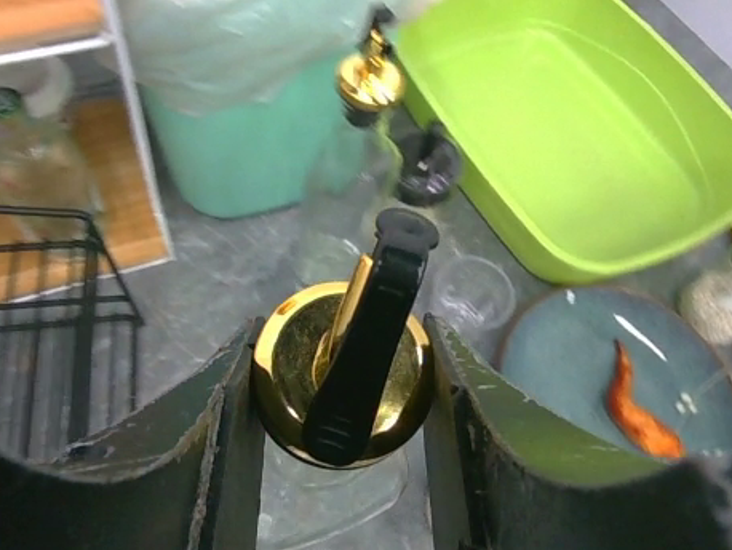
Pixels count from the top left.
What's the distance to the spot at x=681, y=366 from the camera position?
About 0.552 metres.
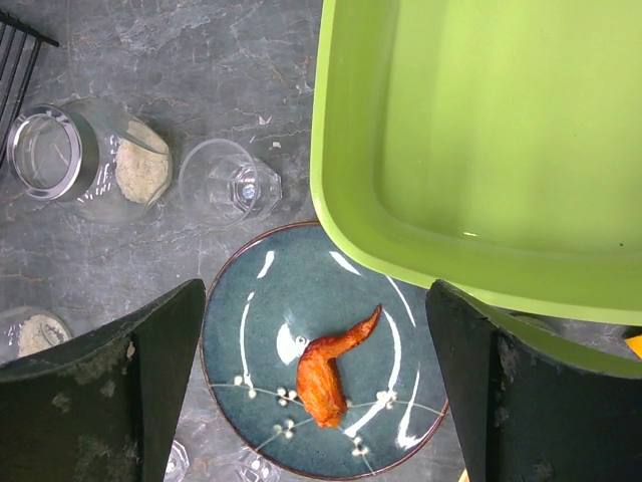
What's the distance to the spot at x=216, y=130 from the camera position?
About 0.355 metres.
